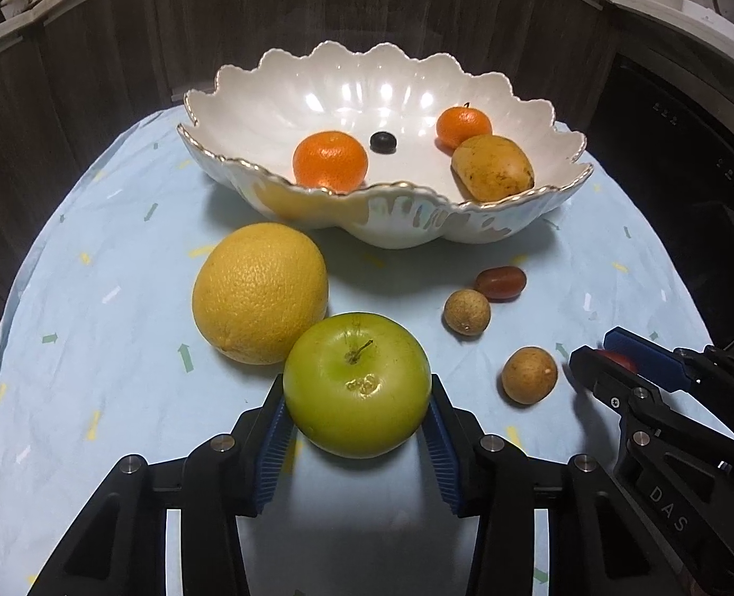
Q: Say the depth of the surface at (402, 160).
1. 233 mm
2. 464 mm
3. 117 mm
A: 1
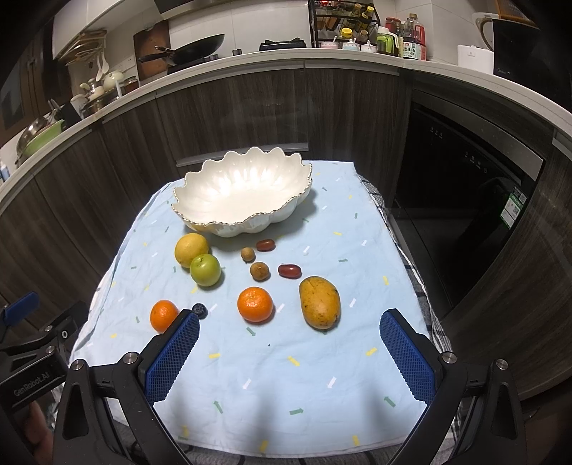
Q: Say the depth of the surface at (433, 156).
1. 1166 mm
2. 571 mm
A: 2
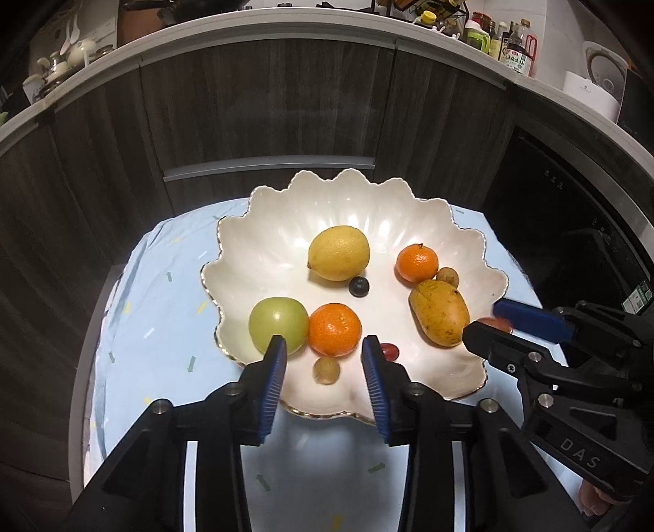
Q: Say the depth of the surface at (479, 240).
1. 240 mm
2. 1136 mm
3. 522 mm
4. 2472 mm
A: 1
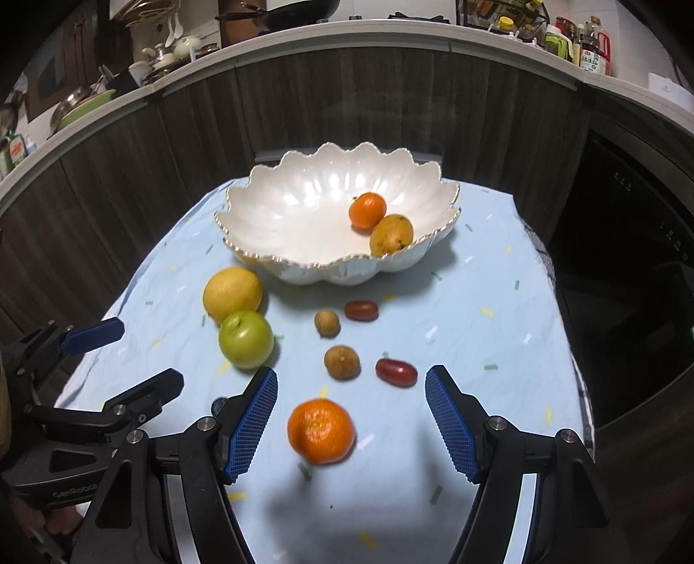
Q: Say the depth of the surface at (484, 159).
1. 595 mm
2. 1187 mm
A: 1
